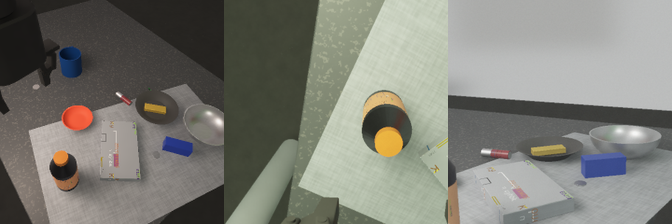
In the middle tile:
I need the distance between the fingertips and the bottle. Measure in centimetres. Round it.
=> About 20 cm
